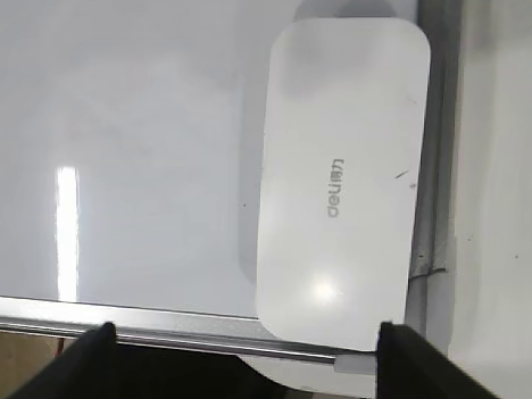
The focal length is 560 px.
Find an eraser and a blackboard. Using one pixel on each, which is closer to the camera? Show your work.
Eraser: at (341, 182), depth ≈ 22.0 cm
Blackboard: at (53, 142), depth ≈ 29.1 cm
Comparison: 22.0 < 29.1
Closer: eraser
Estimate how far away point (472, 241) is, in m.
0.25
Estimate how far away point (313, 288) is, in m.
0.23
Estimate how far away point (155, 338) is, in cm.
28.0
